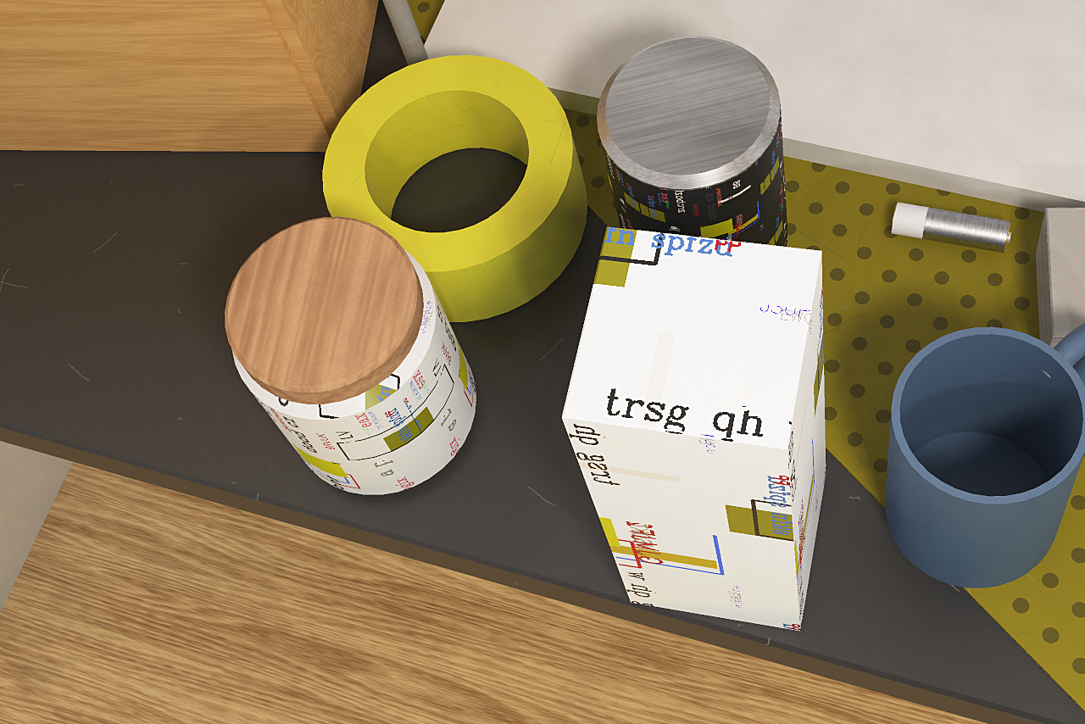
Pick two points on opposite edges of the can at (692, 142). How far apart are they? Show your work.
Physical span ~ 7.2 cm
Opposite edges: (601, 148), (782, 138)
Span in pixels = sqrt((782 - 601)**2 + (148 - 138)**2) = 181 px
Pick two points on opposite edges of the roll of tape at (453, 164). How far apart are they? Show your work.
Physical span ~ 12.4 cm
Opposite edges: (369, 89), (566, 265)
Span in pixels = sqrt((566 - 369)**2 + (265 - 89)**2) = 264 px
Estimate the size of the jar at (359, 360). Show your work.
Physical span ~ 12.8 cm
Opposite edges: (269, 239), (441, 469)
Span in pixels = sqrt((441 - 269)**2 + (469 - 239)**2) = 287 px
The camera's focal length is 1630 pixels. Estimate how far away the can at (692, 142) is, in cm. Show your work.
Distance = focal length * physical span / span in pixels = 1630 * 7.2 / 181 = 64.8 cm
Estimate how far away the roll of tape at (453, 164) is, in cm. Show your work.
Distance = focal length * physical span / span in pixels = 1630 * 12.4 / 264 = 76.6 cm
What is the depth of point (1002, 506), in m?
0.576
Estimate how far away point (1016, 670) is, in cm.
64.4
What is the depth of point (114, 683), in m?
1.562
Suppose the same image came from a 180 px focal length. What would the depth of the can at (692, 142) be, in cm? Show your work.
Distance = focal length * physical span / span in pixels = 180 * 7.2 / 181 = 7.2 cm
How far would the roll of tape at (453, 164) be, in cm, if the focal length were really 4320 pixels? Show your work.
Distance = focal length * physical span / span in pixels = 4320 * 12.4 / 264 = 202.9 cm
